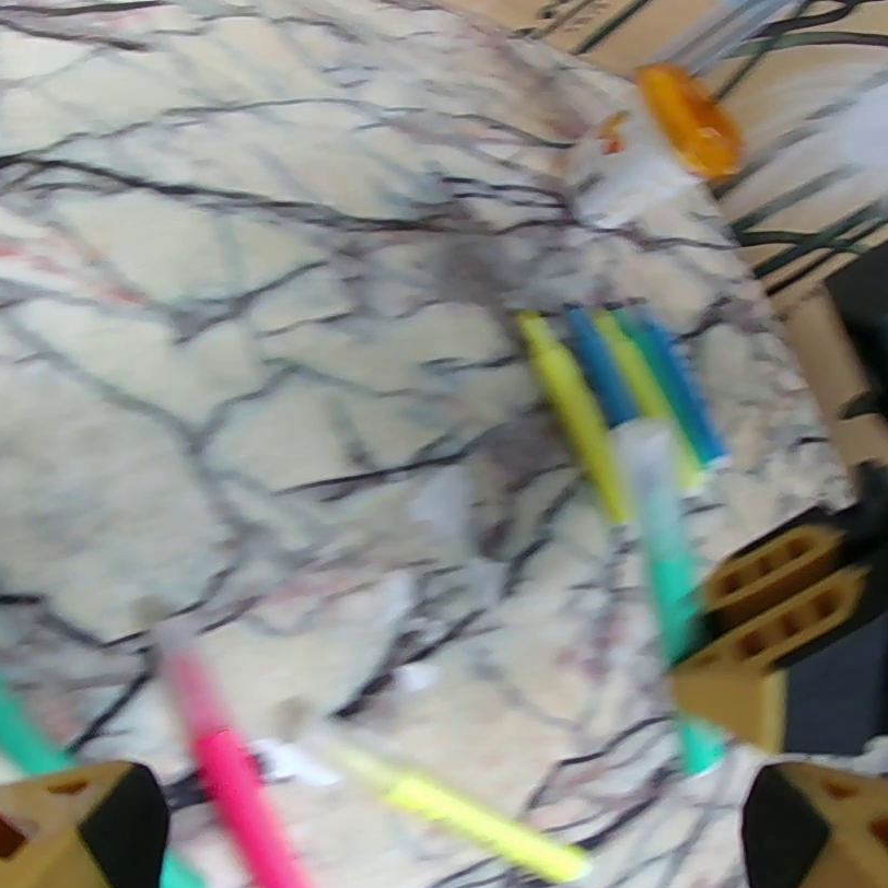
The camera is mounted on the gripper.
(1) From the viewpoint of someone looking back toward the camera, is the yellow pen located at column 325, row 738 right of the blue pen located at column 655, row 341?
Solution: yes
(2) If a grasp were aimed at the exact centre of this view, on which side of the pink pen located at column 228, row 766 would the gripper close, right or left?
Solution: right
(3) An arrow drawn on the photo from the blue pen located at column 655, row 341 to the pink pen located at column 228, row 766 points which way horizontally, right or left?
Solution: left
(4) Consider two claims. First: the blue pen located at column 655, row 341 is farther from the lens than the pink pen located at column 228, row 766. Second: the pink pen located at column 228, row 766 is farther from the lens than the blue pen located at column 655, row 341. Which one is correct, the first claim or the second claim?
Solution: the first claim
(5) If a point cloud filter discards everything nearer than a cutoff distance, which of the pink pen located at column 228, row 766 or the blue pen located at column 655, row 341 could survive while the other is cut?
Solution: the blue pen
